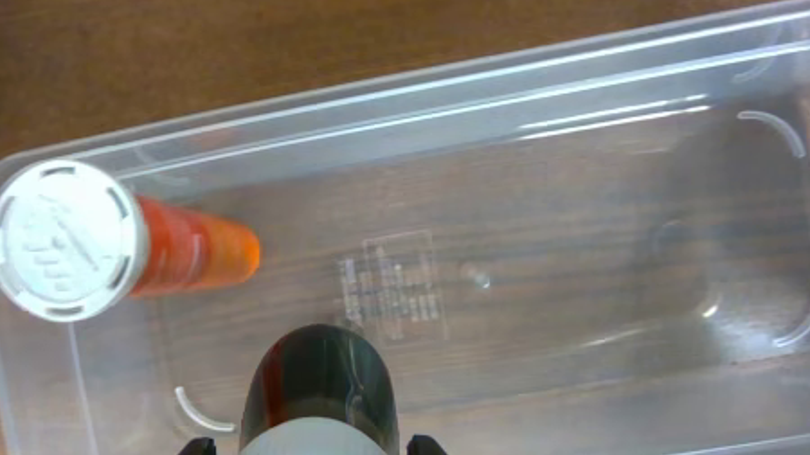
Question: If you had to point to where the orange tube seen at (202, 245) isn't, would you point right or left of centre?
Answer: right

Question: In the camera image, the orange tube seen at (202, 245) is absent from which side of the white cap seen at (67, 225): left or right?
Answer: left

